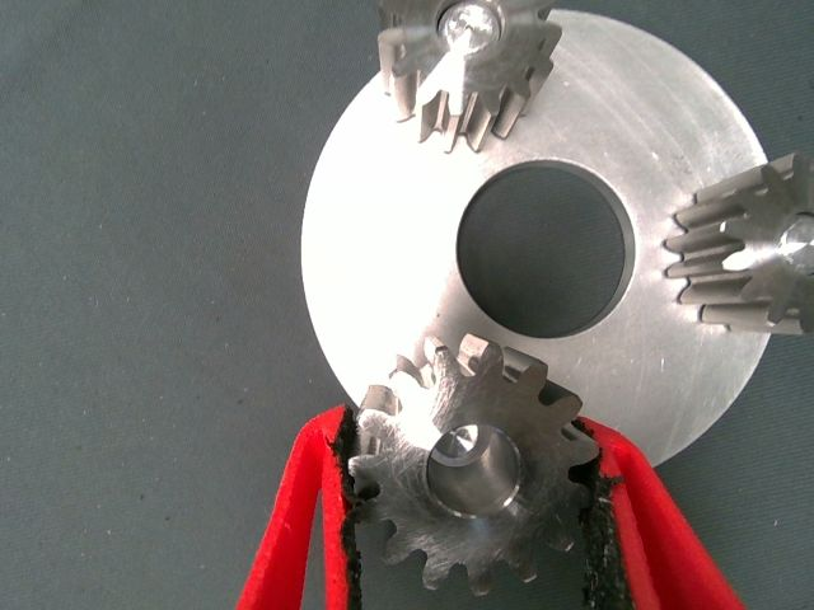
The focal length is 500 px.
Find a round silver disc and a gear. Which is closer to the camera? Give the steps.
Round silver disc: at (626, 115), depth ≈ 13.5 cm
Gear: at (471, 444), depth ≈ 8.4 cm
Comparison: 8.4 < 13.5
Answer: gear
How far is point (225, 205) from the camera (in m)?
0.137
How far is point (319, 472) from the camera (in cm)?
8.1
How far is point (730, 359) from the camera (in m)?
0.133
